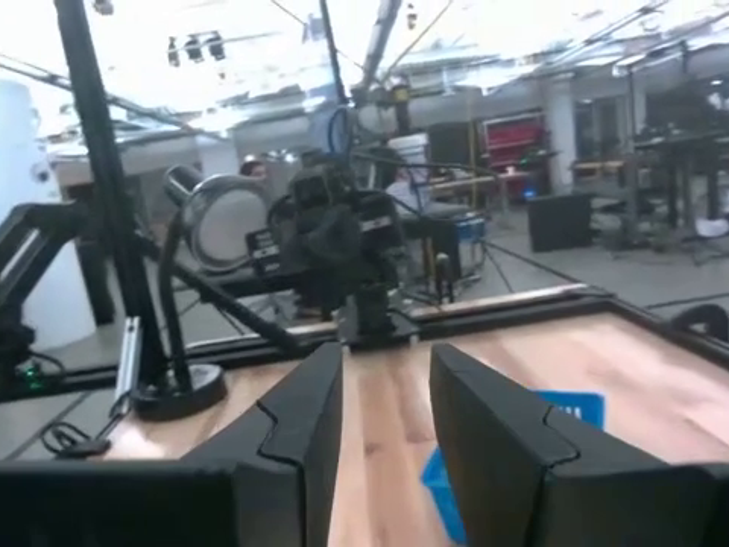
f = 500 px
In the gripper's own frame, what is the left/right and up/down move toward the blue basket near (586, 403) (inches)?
right: 7.9 and down: 7.7
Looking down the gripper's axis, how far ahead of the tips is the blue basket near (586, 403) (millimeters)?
261
